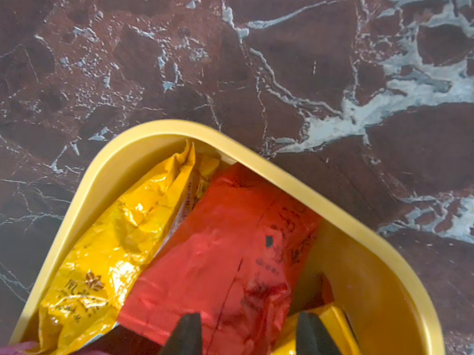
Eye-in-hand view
> which direction should the robot hand go, and how much, to face the red sachet straight on
left: 0.8 centimetres / up: 0.2 centimetres
> How much reach is still needed along the approach axis to get level with the red sachet?
A) 2.0 centimetres
B) 3.8 centimetres
A
